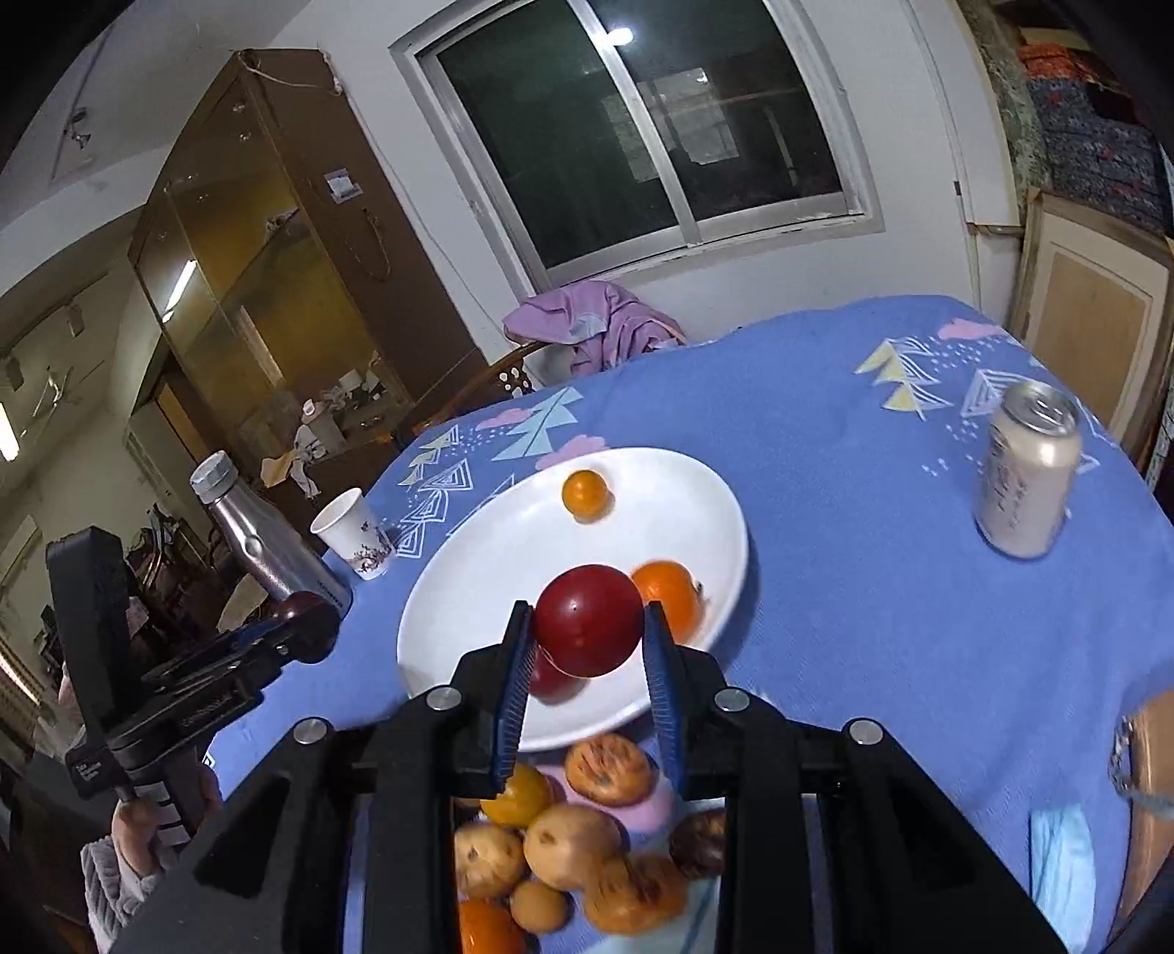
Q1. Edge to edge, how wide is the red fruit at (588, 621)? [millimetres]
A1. 31 mm

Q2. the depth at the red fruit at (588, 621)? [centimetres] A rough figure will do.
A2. I'd say 11 cm.

